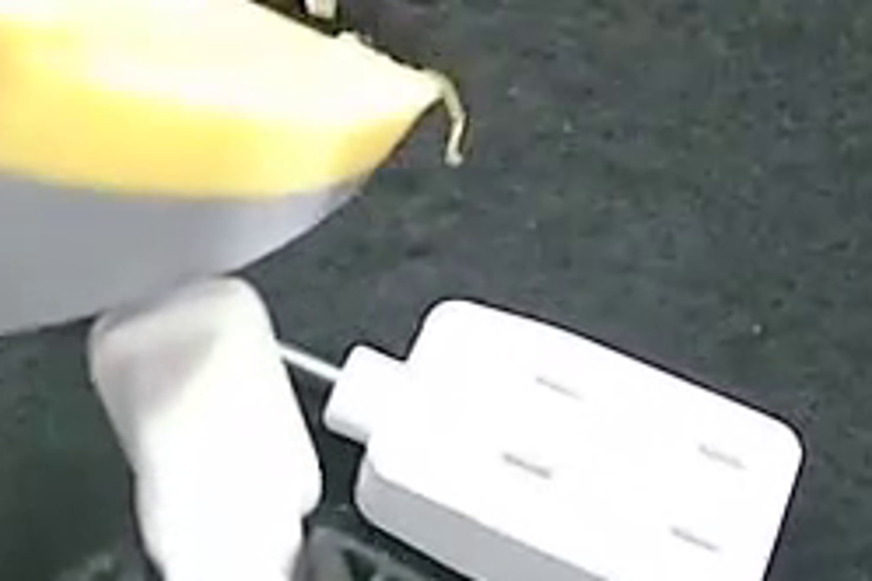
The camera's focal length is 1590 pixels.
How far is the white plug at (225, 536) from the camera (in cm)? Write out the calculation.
Physical size: about 1.3 cm
Endpoints: (149, 554), (306, 518)
Size in pixels = sqrt((306 - 149)^2 + (554 - 518)^2) = 161 px
Depth = focal length * physical size / size in pixels = 1590 * 1.3 / 161 = 12.8 cm
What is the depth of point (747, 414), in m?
0.196
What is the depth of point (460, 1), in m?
0.252
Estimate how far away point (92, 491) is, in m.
0.203
